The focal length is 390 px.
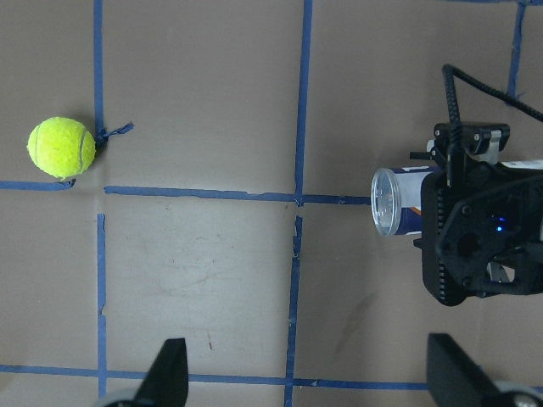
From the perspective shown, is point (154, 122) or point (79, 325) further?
point (79, 325)

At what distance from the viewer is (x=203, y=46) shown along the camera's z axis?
452mm

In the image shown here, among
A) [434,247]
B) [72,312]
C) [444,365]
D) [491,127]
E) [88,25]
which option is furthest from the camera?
[72,312]

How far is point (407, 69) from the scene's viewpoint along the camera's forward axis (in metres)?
0.46

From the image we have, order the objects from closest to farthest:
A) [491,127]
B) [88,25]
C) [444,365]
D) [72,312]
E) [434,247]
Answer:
[444,365], [434,247], [491,127], [88,25], [72,312]

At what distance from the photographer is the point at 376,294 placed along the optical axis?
0.49 m

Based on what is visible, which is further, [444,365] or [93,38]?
[93,38]

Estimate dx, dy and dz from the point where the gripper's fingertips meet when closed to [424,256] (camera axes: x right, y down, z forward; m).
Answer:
(0.093, -0.021, 0.114)

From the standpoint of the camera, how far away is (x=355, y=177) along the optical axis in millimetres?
473

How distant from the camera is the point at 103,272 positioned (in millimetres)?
487

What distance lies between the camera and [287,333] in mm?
498

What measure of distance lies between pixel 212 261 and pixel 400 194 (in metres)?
0.24

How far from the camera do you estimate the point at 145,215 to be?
478 millimetres

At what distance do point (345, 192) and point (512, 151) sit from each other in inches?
8.07

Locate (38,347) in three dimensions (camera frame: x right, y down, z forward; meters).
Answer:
(-0.303, 0.185, 0.500)

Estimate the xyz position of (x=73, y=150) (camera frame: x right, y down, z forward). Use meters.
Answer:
(-0.214, -0.055, 0.416)

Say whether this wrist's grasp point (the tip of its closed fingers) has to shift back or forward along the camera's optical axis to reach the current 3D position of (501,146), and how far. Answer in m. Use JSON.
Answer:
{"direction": "forward", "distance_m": 0.149}

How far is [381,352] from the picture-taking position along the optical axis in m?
0.50

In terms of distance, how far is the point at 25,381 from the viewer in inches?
19.93

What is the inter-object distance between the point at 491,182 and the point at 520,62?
268mm

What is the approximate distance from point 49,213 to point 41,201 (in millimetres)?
17

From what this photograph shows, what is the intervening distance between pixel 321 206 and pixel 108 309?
11.70 inches

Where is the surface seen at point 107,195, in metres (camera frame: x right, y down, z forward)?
(-0.203, -0.009, 0.475)

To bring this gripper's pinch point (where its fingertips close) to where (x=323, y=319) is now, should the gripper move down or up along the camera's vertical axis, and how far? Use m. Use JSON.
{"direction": "down", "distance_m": 0.089}

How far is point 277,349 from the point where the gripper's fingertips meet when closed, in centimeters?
36.4

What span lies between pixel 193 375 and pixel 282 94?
370mm
